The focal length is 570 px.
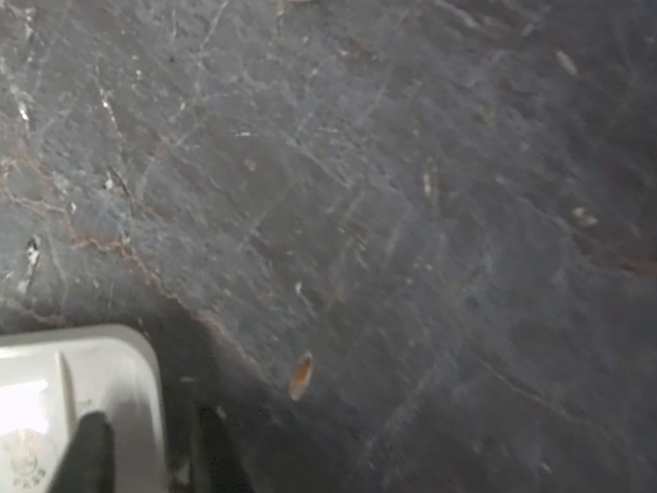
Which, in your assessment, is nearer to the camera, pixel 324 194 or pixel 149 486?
pixel 149 486

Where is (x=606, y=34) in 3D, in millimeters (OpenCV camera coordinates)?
(45, -35, 111)

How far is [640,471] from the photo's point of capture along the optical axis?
0.120 metres

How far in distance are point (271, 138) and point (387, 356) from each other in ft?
0.131

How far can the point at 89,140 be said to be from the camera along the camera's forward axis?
9.6cm

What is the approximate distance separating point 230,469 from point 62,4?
77 millimetres

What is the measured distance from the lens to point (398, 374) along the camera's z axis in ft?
0.364

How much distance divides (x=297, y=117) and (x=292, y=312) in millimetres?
32

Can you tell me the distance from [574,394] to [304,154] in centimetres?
5.7

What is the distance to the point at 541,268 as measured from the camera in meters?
0.113

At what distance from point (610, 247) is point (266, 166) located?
0.188 ft

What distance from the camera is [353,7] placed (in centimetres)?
10.3

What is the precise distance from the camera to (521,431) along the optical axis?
116 millimetres

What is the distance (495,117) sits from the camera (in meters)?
0.109

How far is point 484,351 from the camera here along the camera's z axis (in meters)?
0.113

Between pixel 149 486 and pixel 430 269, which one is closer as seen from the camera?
pixel 149 486

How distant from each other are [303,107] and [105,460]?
62 mm

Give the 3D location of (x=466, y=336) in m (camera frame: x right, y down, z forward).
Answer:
(0.021, 0.013, 0.112)

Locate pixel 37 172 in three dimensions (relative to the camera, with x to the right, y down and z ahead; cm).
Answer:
(-5.2, -1.2, 9.5)

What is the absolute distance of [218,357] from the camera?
0.105m
